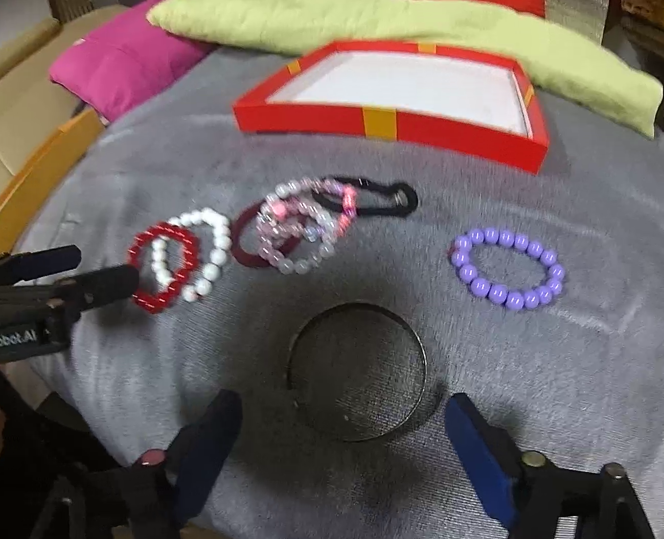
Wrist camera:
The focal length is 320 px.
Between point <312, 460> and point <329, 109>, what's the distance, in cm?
They're about 23.2 cm apart.
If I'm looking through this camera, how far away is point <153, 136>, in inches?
Depth: 12.6 in.
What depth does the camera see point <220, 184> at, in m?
Somewhere near 0.223 m.
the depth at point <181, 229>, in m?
0.187 m.
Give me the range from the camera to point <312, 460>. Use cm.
Roughly 11.5 cm from the viewpoint.
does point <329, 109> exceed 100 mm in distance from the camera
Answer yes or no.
yes
